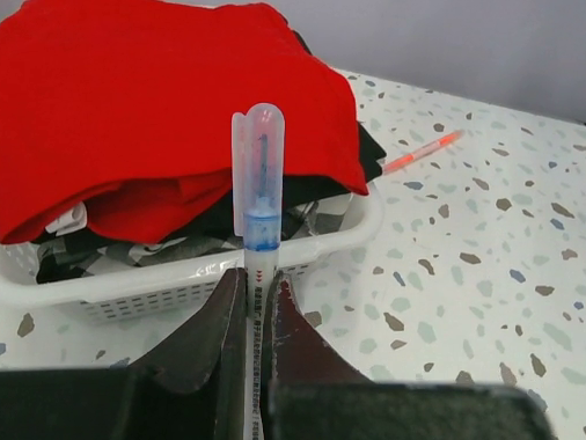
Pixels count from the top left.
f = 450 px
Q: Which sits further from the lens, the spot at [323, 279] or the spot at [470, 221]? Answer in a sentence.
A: In this photo, of the spot at [470, 221] and the spot at [323, 279], the more distant one is the spot at [470, 221].
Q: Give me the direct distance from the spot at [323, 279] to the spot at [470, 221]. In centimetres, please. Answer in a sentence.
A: The distance of the spot at [323, 279] from the spot at [470, 221] is about 18.0 cm.
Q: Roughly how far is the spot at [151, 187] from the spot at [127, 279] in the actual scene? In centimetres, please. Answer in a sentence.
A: The direct distance between the spot at [151, 187] and the spot at [127, 279] works out to 5.5 cm.
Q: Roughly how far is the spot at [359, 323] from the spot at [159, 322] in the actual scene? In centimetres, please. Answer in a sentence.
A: A string stretched from the spot at [359, 323] to the spot at [159, 322] would measure 16.3 cm.
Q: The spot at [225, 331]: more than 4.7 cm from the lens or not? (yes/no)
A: yes
